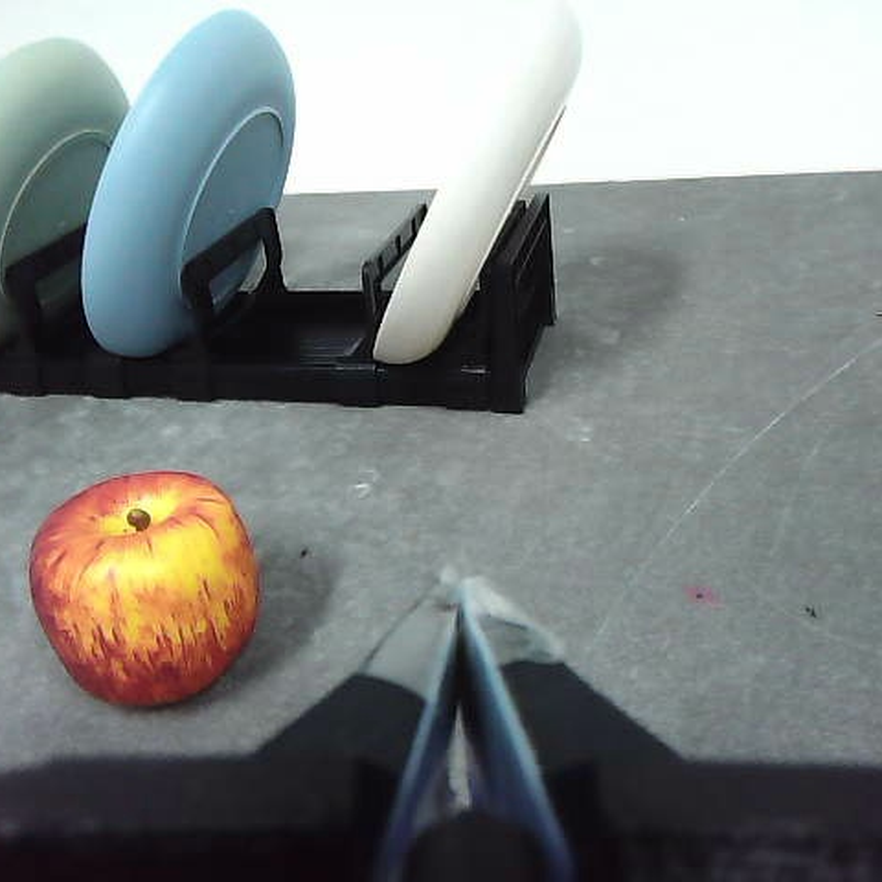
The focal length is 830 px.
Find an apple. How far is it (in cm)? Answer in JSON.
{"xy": [142, 561], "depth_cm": 25.1}
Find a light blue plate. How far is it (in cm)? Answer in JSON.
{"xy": [199, 157], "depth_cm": 39.5}
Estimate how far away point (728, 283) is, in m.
0.529
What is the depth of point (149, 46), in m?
0.770
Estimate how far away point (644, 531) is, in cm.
33.4
